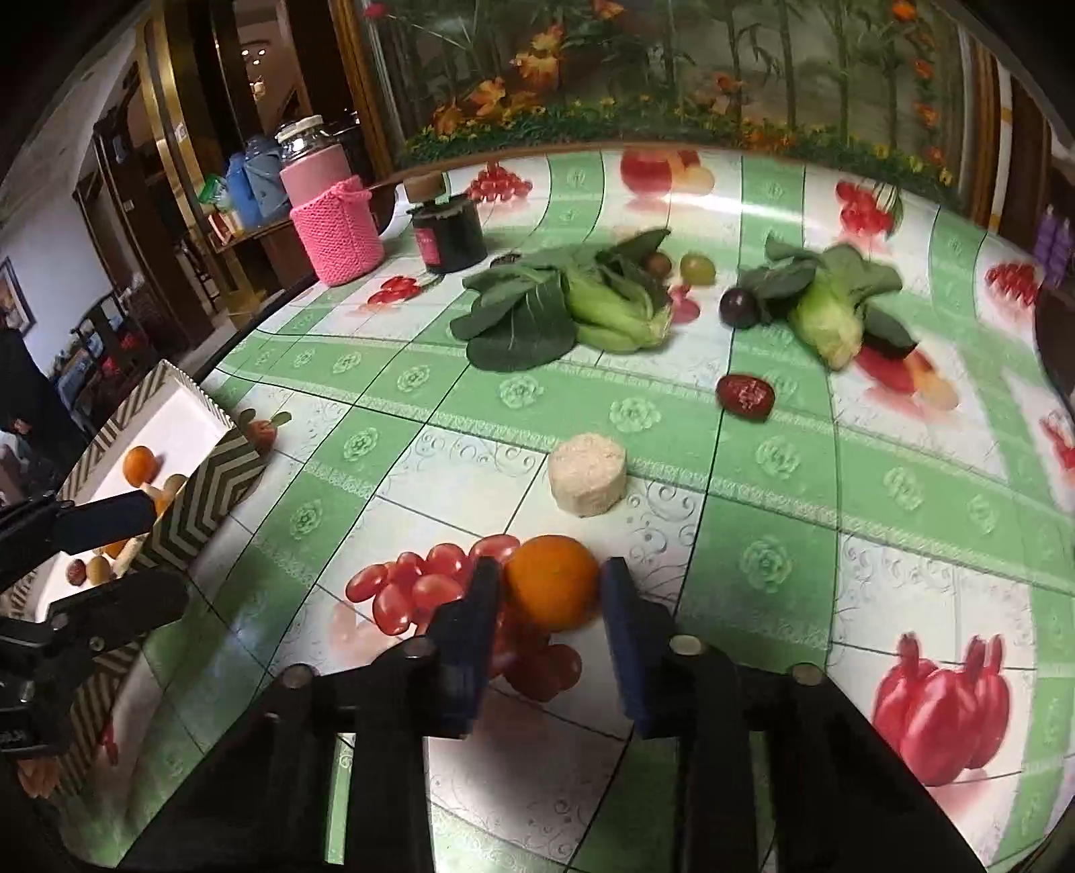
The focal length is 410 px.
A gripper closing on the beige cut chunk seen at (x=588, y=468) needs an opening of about 0.027 m.
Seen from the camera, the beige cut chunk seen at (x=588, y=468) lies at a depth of 0.144 m.
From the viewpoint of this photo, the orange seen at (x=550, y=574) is 0.111 m away.
